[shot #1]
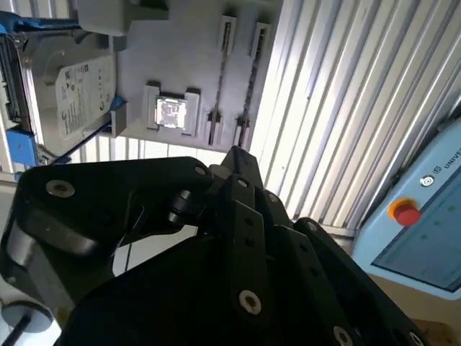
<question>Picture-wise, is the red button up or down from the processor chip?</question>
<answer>down</answer>
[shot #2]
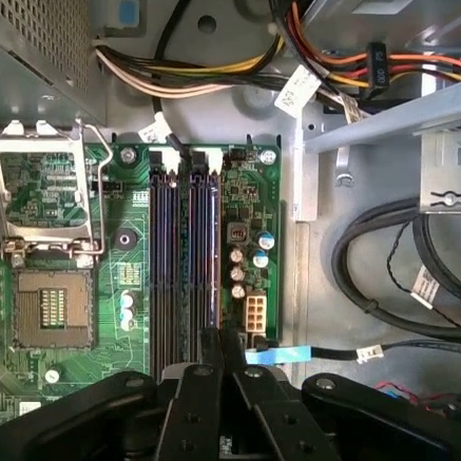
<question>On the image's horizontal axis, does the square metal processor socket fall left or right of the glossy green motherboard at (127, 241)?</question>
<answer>left</answer>
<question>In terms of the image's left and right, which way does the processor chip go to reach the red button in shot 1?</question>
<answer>right</answer>
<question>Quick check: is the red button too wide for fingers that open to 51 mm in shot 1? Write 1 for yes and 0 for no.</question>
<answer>0</answer>
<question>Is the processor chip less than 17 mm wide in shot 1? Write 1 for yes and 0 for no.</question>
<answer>0</answer>
